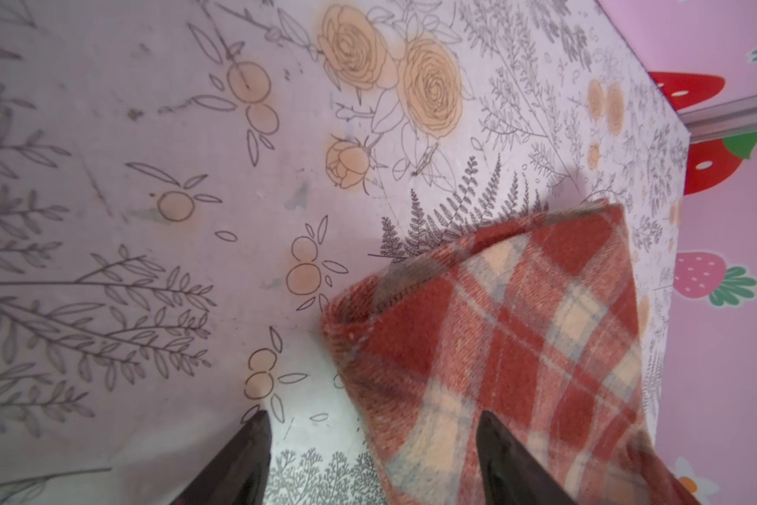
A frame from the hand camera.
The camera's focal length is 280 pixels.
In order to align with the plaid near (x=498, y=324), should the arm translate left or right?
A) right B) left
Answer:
A) right
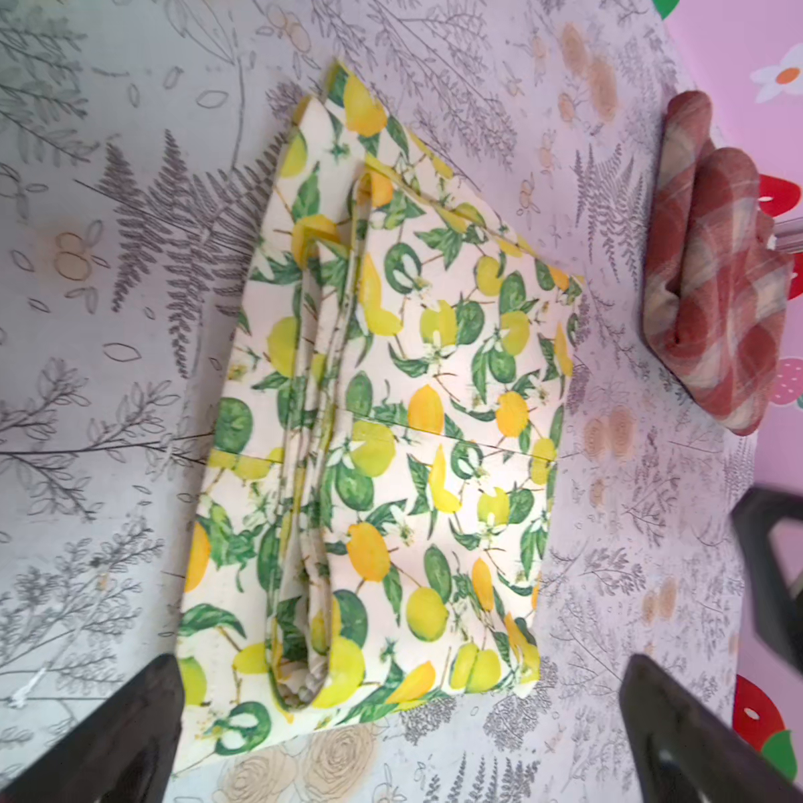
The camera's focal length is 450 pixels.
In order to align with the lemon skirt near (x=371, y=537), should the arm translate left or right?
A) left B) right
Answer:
A) left
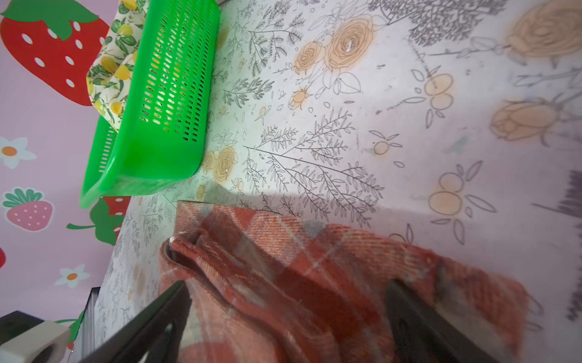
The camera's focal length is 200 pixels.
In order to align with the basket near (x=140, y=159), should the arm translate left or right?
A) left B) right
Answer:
A) left
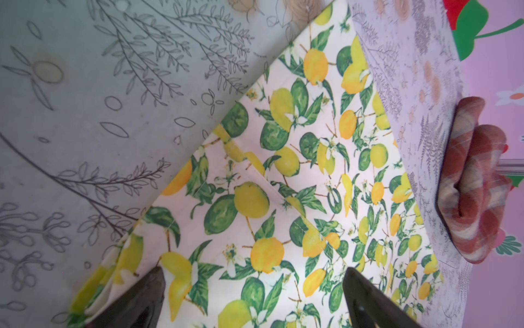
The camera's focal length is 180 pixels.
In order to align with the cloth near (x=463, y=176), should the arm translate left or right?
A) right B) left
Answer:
A) right
